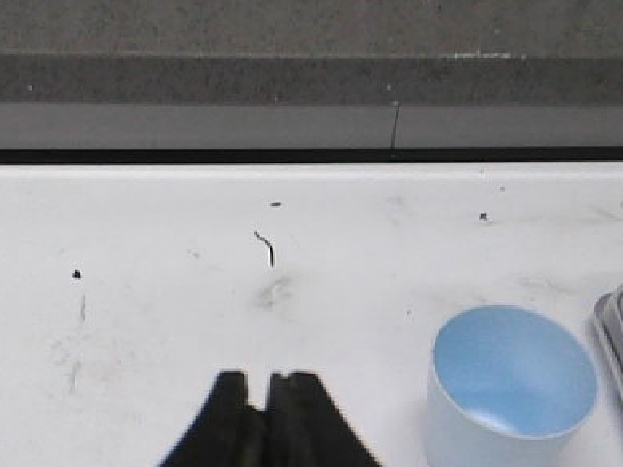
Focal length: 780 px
- distance from camera to the surface at (259, 32) (centimetres): 53
- distance from camera to the surface at (98, 197) (centimetres): 55
- distance from camera to the surface at (393, 429) (centimetres): 43
- distance from camera to the surface at (98, 259) (centimetres): 51
- distance from camera to the surface at (470, 215) (centimetres): 55
- distance from camera to the surface at (213, 435) (centimetres): 10
- the surface at (213, 435) / the surface at (98, 197) distance (centimetres): 47
